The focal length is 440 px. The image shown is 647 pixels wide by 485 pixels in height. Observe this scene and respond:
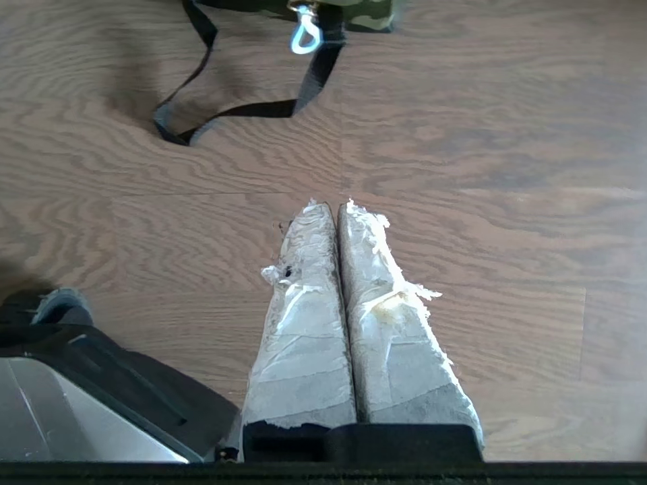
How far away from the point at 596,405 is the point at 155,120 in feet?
2.27

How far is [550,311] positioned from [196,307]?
0.47 meters

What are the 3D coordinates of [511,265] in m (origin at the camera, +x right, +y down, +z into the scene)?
(0.240, 0.030, 0.574)

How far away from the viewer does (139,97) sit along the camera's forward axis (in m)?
0.54

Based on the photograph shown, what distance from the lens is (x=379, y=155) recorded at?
0.55 m

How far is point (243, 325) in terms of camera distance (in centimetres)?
57.7

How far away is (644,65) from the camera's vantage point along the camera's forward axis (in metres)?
0.54

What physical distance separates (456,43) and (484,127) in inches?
4.20

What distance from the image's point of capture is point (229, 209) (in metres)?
0.56

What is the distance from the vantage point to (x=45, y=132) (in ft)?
1.77

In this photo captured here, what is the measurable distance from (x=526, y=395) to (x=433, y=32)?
0.49m

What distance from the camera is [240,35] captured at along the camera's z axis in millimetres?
527

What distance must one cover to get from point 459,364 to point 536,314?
0.12m

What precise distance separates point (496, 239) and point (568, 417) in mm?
269

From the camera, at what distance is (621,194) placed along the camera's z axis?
1.852 feet

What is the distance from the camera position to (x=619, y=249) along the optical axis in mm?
574

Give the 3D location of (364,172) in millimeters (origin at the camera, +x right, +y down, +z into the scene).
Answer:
(50, -89, 553)

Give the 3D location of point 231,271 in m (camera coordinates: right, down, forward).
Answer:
(-0.123, 0.039, 0.567)
